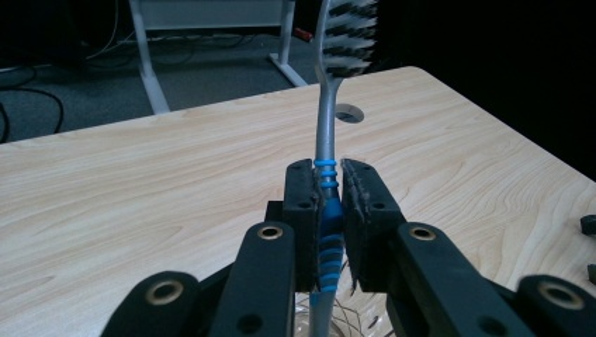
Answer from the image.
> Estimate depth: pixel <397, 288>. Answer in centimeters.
7.2 centimeters
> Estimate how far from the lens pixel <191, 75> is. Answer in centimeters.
167.0 centimeters
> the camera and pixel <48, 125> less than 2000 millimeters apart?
yes
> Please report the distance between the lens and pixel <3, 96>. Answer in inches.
51.6 inches
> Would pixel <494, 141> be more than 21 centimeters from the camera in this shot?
yes
